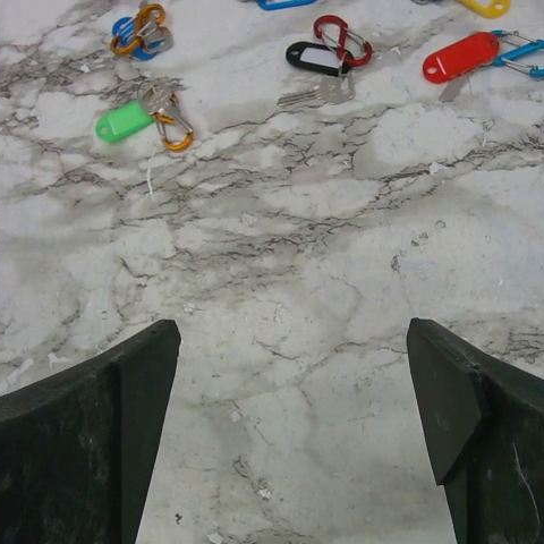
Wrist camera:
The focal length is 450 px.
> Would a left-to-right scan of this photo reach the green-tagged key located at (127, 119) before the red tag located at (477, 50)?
Yes
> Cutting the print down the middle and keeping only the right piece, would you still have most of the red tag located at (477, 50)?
Yes
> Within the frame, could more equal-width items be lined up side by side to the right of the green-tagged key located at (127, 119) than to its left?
Yes
